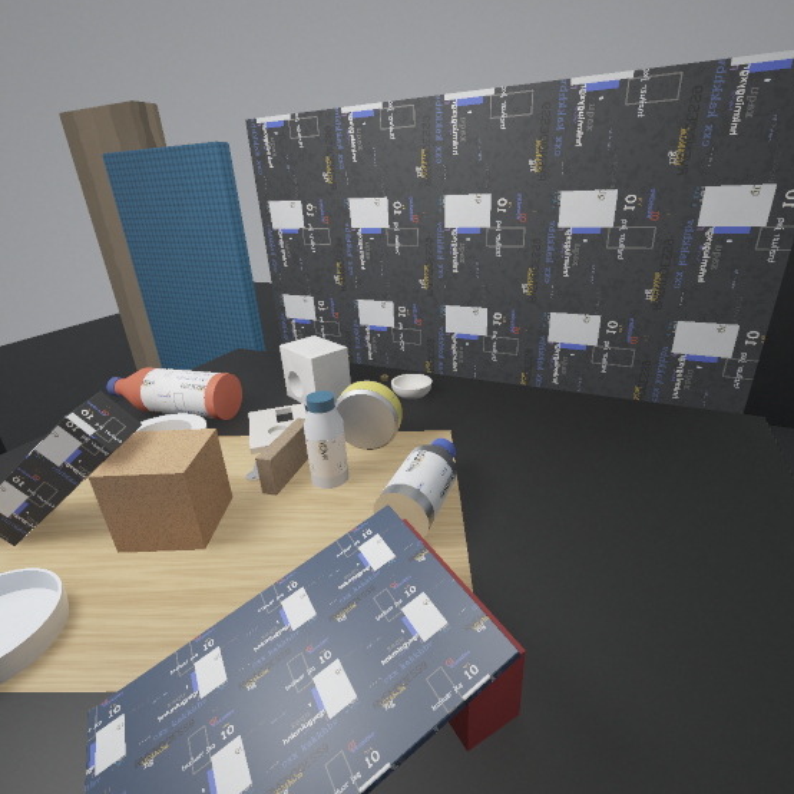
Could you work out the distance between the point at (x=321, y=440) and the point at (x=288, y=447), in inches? 2.2
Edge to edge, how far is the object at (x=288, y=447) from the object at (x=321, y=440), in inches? 0.9
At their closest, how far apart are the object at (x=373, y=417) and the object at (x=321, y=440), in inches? 1.5
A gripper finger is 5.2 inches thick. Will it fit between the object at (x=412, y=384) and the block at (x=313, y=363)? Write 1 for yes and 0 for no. 0
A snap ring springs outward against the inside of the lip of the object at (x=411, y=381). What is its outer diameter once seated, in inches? 2.2
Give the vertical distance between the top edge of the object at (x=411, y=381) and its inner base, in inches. 0.7
